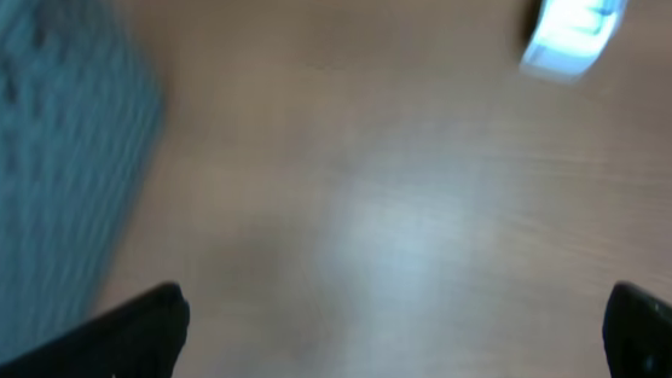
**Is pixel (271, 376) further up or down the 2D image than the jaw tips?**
In the 2D image, pixel (271, 376) appears further down.

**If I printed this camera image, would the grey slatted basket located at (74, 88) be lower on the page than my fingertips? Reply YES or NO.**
NO.

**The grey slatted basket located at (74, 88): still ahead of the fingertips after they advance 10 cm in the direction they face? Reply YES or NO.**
YES

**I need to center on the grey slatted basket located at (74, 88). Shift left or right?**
Confirmed: left.

